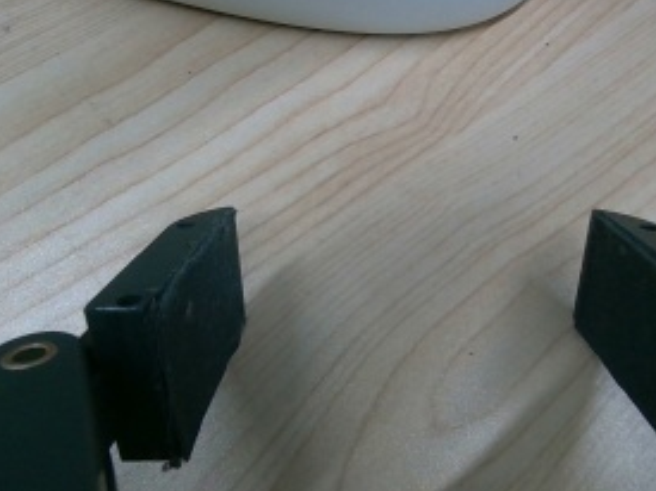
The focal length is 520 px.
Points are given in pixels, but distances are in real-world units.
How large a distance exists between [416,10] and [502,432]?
0.104 metres

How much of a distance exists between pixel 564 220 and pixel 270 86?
8.0 centimetres

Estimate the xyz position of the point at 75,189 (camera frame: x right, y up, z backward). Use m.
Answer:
(-0.058, 0.013, -0.125)

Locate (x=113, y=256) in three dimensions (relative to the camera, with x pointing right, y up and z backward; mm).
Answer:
(-46, -2, -117)

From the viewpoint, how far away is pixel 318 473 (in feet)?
0.306

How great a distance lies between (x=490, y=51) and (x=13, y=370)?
0.128 metres

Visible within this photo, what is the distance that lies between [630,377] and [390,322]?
46mm

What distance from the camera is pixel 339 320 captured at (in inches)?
4.19

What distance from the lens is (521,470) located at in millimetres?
90

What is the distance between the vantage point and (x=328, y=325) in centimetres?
10.6

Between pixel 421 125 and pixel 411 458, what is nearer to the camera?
pixel 411 458

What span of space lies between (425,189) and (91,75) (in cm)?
9.2

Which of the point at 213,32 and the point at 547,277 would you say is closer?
the point at 547,277

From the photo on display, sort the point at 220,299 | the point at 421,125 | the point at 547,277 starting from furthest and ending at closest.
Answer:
the point at 421,125
the point at 547,277
the point at 220,299

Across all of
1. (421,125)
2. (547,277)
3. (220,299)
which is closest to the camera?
(220,299)

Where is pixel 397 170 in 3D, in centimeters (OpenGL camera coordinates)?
(1.7, 1.8, -12.2)

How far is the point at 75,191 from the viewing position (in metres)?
0.125

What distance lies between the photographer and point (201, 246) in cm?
8.1

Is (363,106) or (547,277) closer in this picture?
(547,277)

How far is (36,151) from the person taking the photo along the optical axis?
131 millimetres

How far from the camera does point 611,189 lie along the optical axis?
0.116 meters

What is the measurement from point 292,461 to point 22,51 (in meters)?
0.128

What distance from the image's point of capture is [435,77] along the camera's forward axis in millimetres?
134
